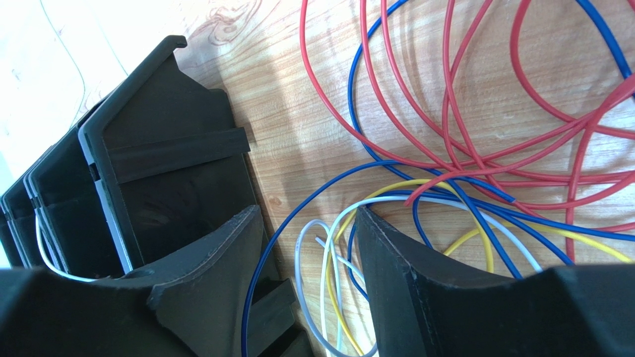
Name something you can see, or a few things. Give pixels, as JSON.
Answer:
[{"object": "cables", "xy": [471, 147]}]

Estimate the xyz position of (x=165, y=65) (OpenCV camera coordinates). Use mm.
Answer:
(-71, -54, 152)

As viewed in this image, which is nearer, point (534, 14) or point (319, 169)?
point (534, 14)

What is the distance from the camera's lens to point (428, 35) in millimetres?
112

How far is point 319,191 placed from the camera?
16.0cm

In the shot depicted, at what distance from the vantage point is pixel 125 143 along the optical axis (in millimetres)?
128

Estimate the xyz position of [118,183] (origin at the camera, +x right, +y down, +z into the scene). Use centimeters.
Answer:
(-7.5, 0.2, 12.3)

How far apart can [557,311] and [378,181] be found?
108 millimetres

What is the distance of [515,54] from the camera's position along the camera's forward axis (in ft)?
0.322

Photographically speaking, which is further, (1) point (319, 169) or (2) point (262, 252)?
(2) point (262, 252)

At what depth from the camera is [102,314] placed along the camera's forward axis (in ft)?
0.145

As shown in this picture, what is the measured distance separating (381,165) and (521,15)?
0.225ft

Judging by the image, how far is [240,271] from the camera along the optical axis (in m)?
0.106

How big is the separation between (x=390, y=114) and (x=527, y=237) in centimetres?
6.5

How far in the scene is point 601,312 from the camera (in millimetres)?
31

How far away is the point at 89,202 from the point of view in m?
0.209

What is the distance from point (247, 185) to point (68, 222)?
12.0cm

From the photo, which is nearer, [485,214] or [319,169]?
[485,214]
